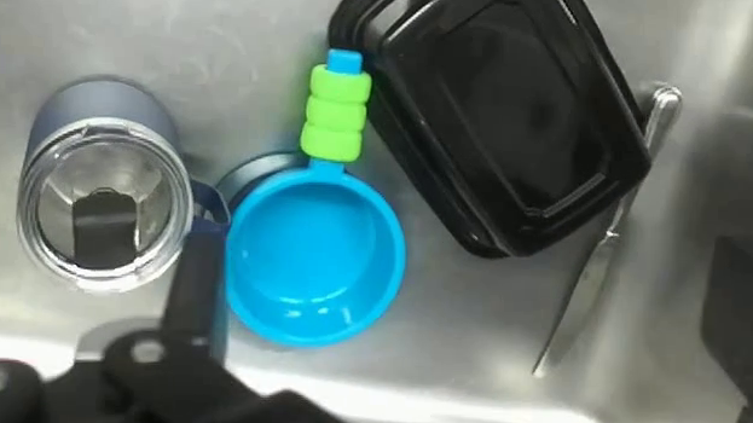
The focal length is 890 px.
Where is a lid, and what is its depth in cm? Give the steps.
Position in the image: (106, 202)
Edges: (21, 203), (193, 203)
Size in the image = 193 − 21 = 172 px
Physical size ≈ 8.5 cm
Depth = focal length × physical size ÷ size in the image = 890 × 8.5 ÷ 172 = 44.0 cm
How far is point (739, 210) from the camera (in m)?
0.59
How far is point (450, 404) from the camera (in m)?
0.65
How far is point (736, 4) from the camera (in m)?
0.57
